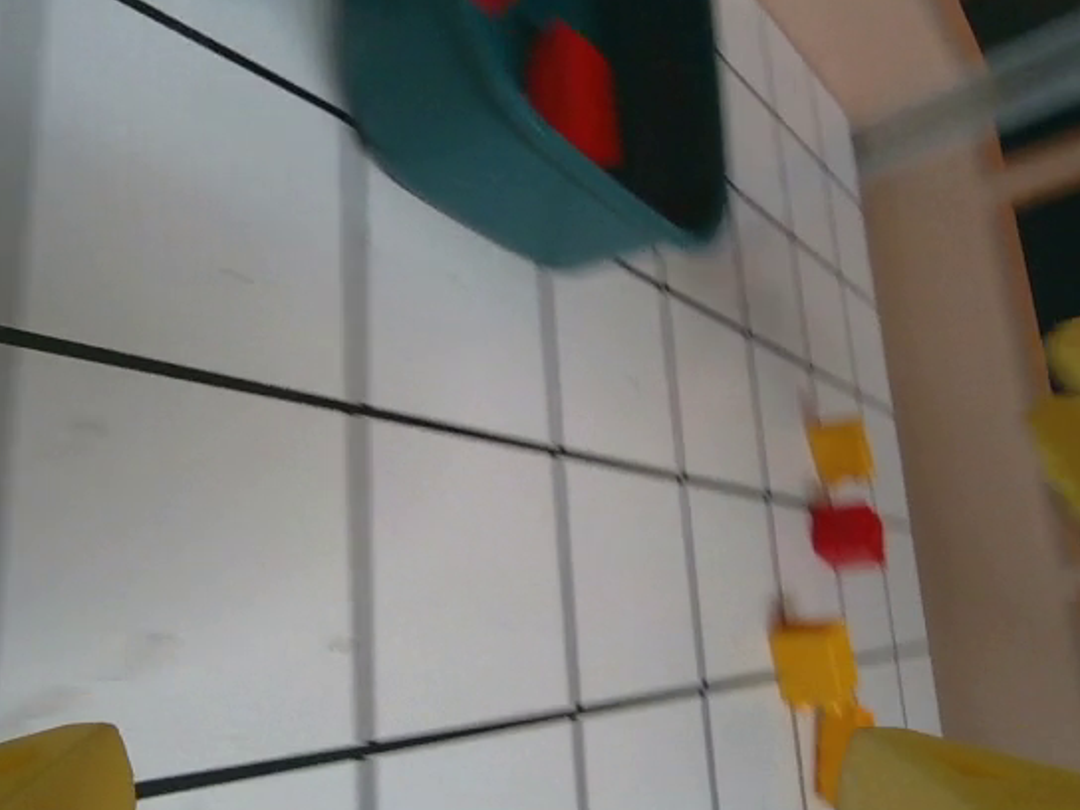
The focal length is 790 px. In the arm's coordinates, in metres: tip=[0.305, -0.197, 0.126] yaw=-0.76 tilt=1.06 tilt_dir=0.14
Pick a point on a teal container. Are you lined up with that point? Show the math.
Teal container: at (451, 128)
Spot straight below the gripper: (83, 741)
Offset right in the picture ≈ 0.065 m
Offset up in the picture ≈ 0.174 m
Picture right, in the arm's axes = (cos(yaw), sin(yaw)) = (cos(-0.76), sin(-0.76)) = (0.725, -0.689)
Picture up, in the arm's axes = (-sin(yaw), cos(yaw)) = (0.689, 0.725)
Move = offset right × picture right + offset up × picture up = 0.065 × (0.725, -0.689) + 0.174 × (0.689, 0.725) = (0.167, 0.081) m
New position = tip + move = (0.305, -0.197) + (0.167, 0.081) = (0.472, -0.116) m
Length of the move = √(0.167² + 0.081²) = 0.186 m
Lined up (within 0.02 m)? 0.186 ≥ 0.02, so no
